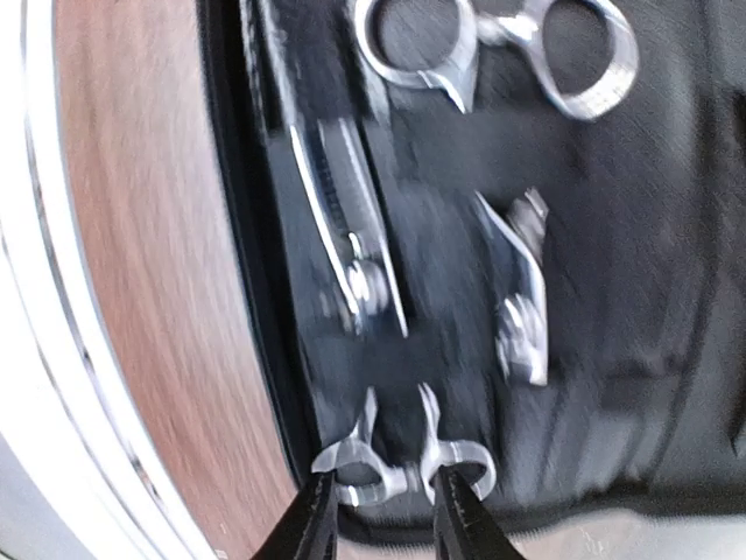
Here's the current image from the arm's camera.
Should someone behind the camera, looking the same way, grab the scissors at pixel (521, 29) with their left or right hand if they want to reach across their body? Left.
To shove the scissors at pixel (521, 29) toward the middle of the image, which side of it do you press on, right or left? Right.
